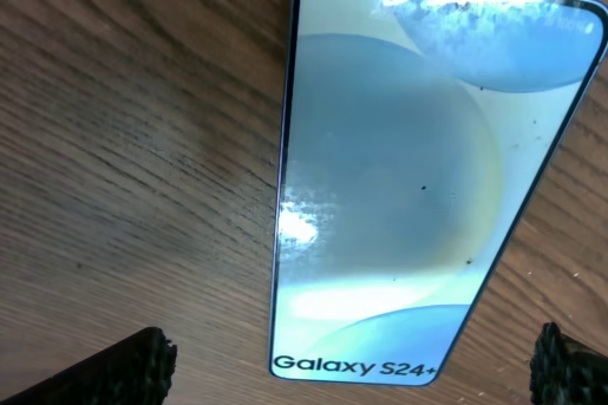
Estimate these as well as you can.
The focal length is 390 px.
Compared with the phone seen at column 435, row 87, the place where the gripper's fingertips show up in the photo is lower.
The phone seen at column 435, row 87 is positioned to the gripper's right.
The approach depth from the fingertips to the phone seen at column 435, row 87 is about 3 cm.
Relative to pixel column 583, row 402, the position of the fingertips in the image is higher.
